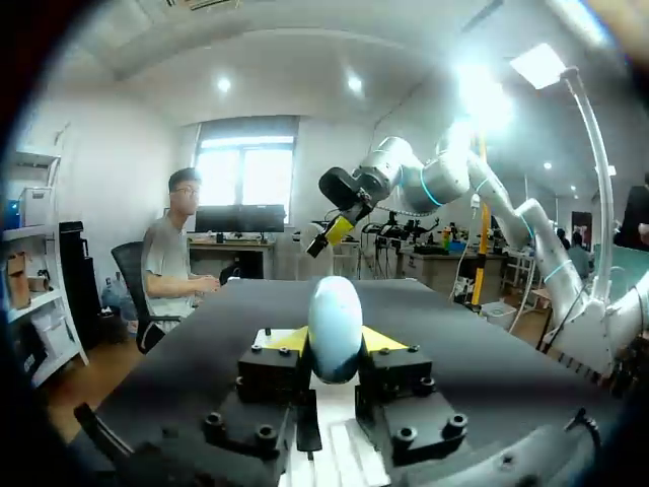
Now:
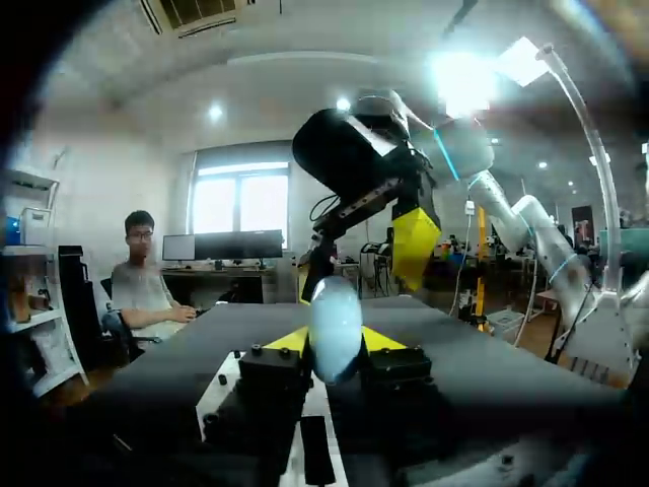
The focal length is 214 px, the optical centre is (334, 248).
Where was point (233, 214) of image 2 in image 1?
[236, 186]
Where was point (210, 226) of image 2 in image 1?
[212, 198]
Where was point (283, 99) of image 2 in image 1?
[294, 75]
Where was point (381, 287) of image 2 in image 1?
[380, 267]
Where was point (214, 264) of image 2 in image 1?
[215, 237]
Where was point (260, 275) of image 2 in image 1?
[261, 249]
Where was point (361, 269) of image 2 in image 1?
[361, 248]
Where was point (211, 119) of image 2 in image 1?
[218, 92]
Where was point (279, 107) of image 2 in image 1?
[289, 82]
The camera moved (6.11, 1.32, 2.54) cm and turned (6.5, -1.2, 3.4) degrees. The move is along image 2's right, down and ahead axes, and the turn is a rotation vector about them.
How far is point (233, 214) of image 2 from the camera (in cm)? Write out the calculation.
Match in image 1: (236, 186)
Lens distortion: too large to triangulate
Depth by eye ≈ 266.5 cm
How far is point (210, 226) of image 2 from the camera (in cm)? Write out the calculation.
Match in image 1: (212, 198)
Lens distortion: too large to triangulate
Depth by eye ≈ 261.1 cm
